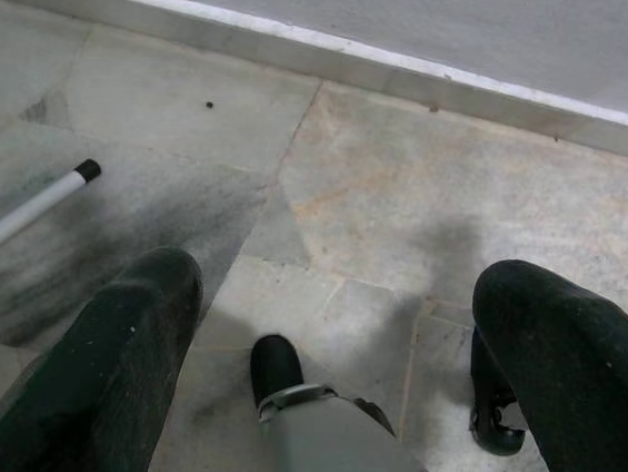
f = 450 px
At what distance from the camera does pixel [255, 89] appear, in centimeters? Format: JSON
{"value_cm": 68.5}
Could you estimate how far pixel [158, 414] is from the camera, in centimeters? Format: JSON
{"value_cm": 7.8}
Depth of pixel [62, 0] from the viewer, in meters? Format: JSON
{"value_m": 0.645}
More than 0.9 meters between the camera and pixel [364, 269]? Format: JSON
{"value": false}
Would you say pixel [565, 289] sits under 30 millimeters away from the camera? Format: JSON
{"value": false}
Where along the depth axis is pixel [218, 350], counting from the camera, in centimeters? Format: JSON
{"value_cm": 63.1}
